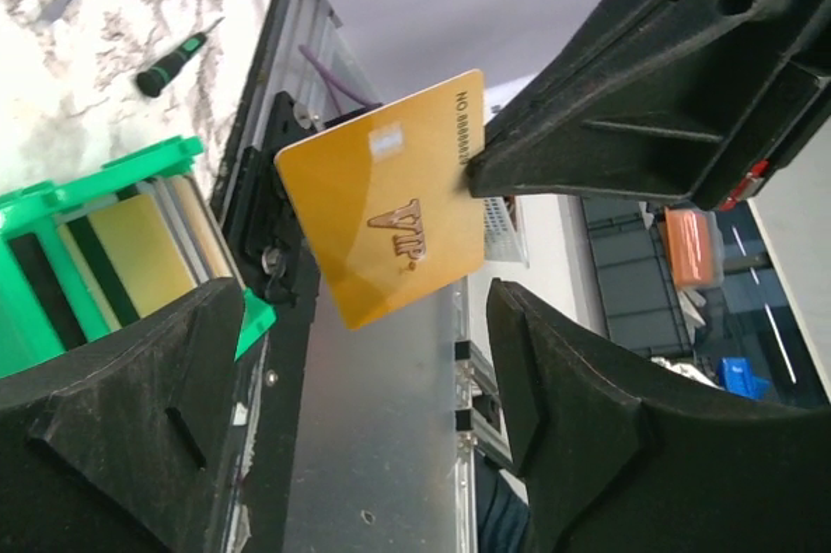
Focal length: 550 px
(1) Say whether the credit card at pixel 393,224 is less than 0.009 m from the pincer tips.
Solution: No
